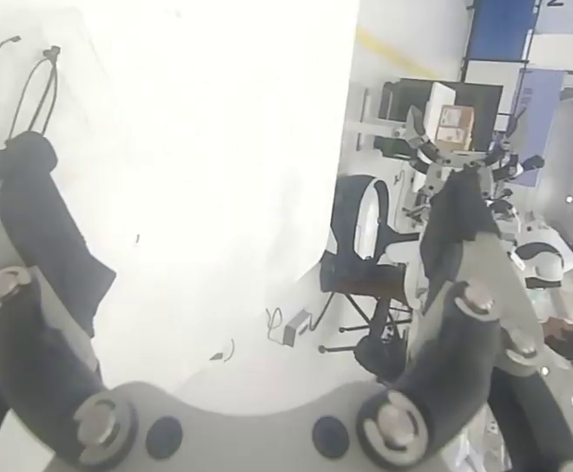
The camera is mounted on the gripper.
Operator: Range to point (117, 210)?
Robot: 12.7 inches.
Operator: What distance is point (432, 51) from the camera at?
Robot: 161.3 inches.
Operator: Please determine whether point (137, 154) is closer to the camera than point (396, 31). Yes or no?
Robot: Yes.
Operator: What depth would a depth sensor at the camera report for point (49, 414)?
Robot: 2.7 inches.
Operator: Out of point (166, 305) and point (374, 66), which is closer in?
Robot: Point (166, 305).
